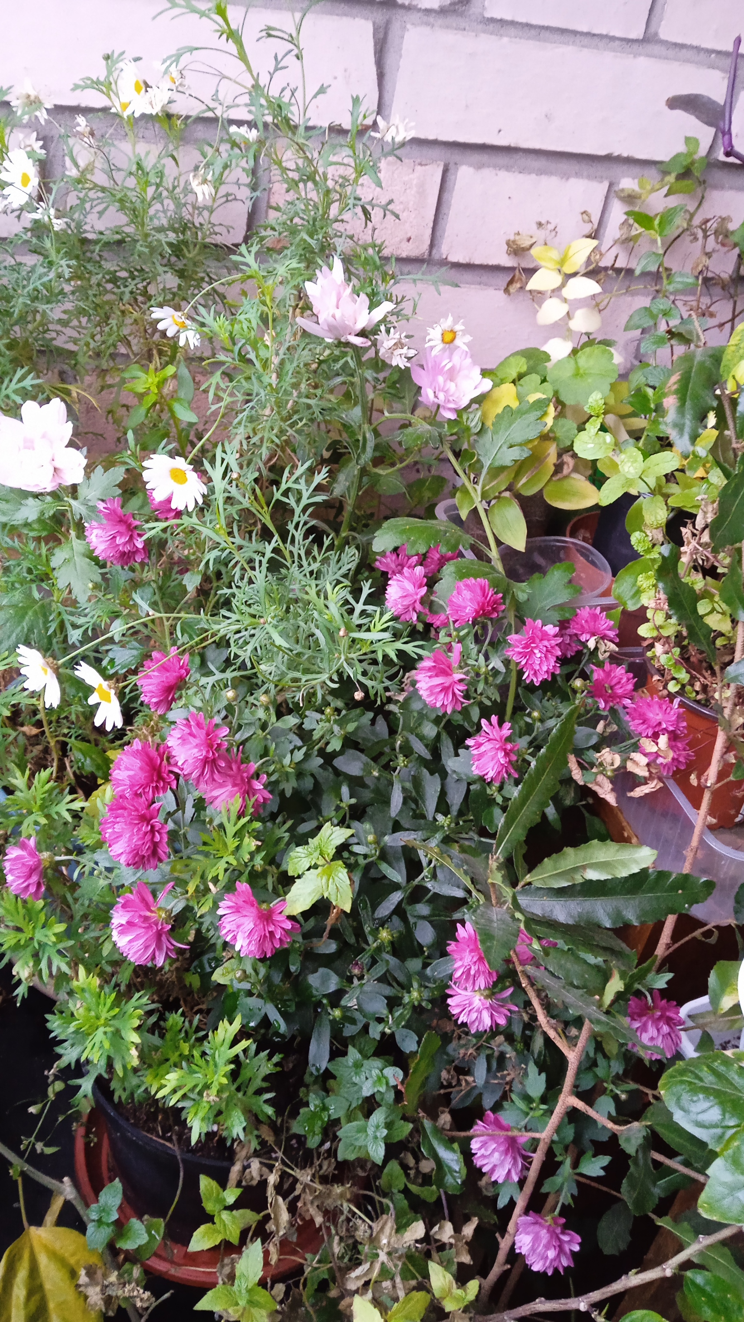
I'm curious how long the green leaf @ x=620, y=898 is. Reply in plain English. I make the green leaf @ x=620, y=898 about 8.5 cm.
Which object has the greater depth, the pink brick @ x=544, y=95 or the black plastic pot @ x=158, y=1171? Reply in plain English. The pink brick.
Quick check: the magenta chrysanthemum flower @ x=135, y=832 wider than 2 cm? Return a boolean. True
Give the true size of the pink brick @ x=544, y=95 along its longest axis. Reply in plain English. About 25.0 cm, I think.
